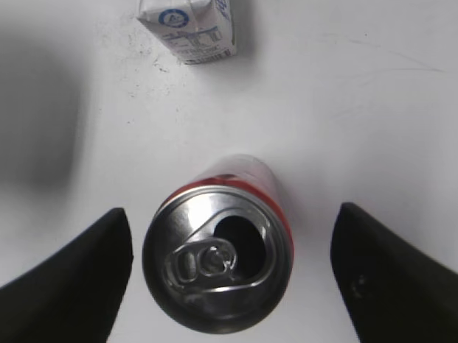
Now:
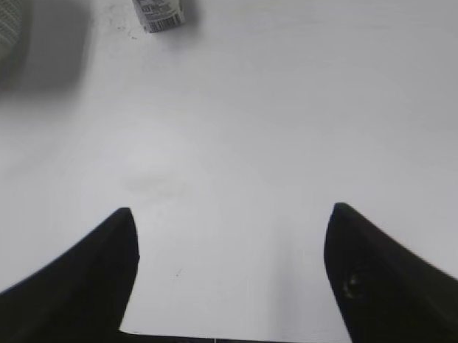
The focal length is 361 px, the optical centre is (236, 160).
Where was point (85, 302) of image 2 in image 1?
on the gripper
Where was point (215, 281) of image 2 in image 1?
out of view
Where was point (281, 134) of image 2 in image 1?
hidden
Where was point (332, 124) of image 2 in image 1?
[439, 230]
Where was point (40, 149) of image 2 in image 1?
[39, 221]
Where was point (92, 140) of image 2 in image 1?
hidden
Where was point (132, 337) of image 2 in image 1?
out of view
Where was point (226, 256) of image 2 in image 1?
out of view
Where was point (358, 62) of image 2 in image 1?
out of view
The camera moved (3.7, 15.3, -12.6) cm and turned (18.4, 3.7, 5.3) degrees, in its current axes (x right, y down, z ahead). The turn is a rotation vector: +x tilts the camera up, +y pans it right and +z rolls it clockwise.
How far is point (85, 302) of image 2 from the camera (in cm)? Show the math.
Match in image 1: it moves with the camera, so can't triangulate
Depth by eye ≈ 8.1 cm
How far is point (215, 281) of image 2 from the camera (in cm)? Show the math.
Match in image 1: out of view, so can't triangulate
Depth by eye ≈ 32.2 cm
